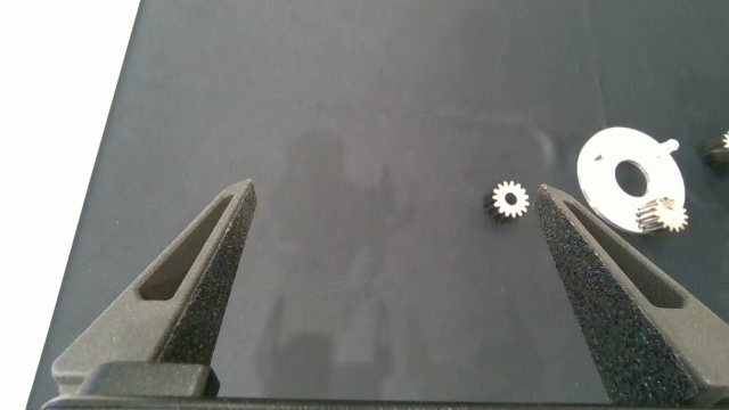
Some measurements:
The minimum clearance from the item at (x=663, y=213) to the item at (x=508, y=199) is 146 millimeters.
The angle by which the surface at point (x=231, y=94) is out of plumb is 90 deg.
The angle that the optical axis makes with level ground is 72 deg.
